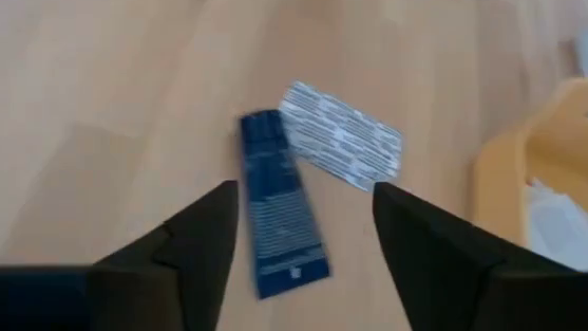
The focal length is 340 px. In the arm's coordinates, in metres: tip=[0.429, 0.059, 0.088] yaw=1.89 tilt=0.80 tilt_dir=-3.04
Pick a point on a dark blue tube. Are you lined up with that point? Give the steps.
Dark blue tube: pixel (279, 209)
Where the gripper would land if it went straight down: (261, 235)
Gap right in the picture ≈ 0.009 m
Gap up in the picture ≈ 0.014 m
Picture right, in the arm's axes = (cos(yaw), sin(yaw)) = (cos(1.89), sin(1.89)) = (-0.314, 0.949)
Picture up, in the arm's axes = (-sin(yaw), cos(yaw)) = (-0.949, -0.314)
Move = gap right × picture right + gap up × picture up = 0.009 × (-0.314, 0.949) + 0.014 × (-0.949, -0.314) = (-0.016, 0.004) m
New position = tip + move = (0.429, 0.059) + (-0.016, 0.004) = (0.413, 0.063) m
Distance to move = √((-0.016)² + 0.004²) = 0.016 m
Lined up (within 0.02 m)? 0.016 < 0.02, so yes
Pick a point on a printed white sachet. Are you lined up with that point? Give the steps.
Printed white sachet: pixel (343, 145)
Where the gripper would land if it went straight down: (261, 235)
Gap right in the picture ≈ 0.057 m
Gap up in the picture ≈ 0.062 m
Picture right, in the arm's axes = (cos(yaw), sin(yaw)) = (cos(1.89), sin(1.89)) = (-0.314, 0.949)
Picture up, in the arm's axes = (-sin(yaw), cos(yaw)) = (-0.949, -0.314)
Move = gap right × picture right + gap up × picture up = 0.057 × (-0.314, 0.949) + 0.062 × (-0.949, -0.314) = (-0.077, 0.035) m
New position = tip + move = (0.429, 0.059) + (-0.077, 0.035) = (0.352, 0.094) m
Distance to move = √((-0.077)² + 0.035²) = 0.085 m
Lined up (within 0.02 m)? 0.085 ≥ 0.02, so no
